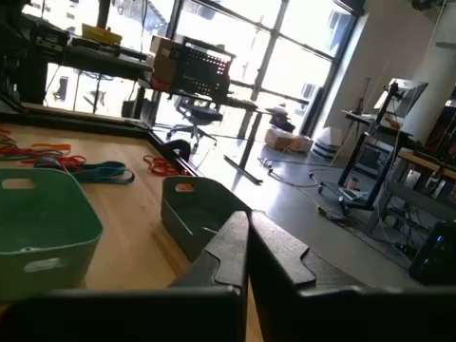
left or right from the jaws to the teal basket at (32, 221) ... left
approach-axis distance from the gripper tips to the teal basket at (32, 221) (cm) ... 22.1
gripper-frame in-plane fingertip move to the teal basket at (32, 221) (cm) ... left by 23.3 and down by 12.6
